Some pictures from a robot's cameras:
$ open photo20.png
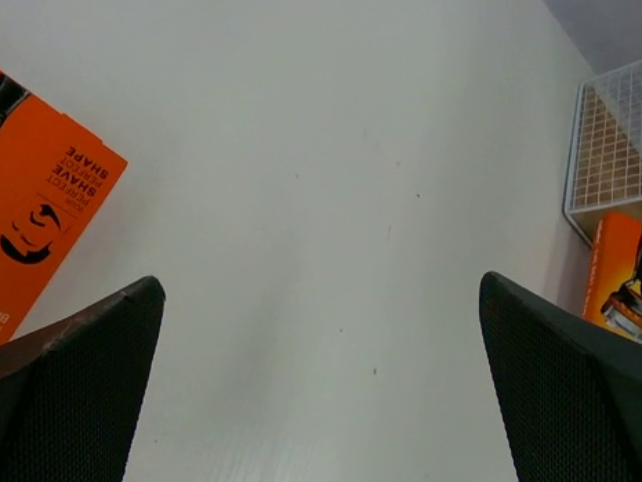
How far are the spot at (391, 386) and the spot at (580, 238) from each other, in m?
0.328 meters
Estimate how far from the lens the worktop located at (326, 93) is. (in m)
0.368 meters
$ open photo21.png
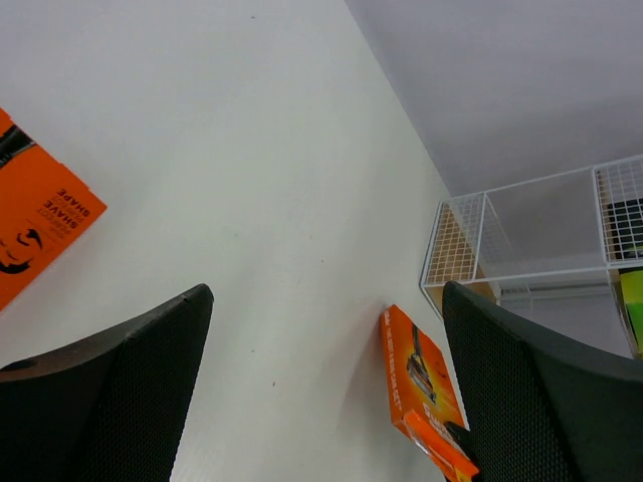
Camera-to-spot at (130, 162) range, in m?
0.277 meters
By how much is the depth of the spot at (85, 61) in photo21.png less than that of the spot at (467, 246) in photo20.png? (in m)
0.177 meters
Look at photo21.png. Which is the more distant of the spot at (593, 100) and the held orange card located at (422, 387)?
the spot at (593, 100)
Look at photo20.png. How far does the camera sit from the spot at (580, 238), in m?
0.573 meters
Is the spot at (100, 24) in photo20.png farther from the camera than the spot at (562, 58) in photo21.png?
no
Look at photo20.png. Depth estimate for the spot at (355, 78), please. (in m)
0.388 meters
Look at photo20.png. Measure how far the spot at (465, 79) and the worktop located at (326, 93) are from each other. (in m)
0.178 meters
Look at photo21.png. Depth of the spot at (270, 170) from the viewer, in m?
0.385 meters
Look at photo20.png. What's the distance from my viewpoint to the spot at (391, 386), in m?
0.361 meters
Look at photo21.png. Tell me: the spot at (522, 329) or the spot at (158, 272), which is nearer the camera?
the spot at (522, 329)
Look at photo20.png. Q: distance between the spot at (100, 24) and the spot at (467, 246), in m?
0.309 meters
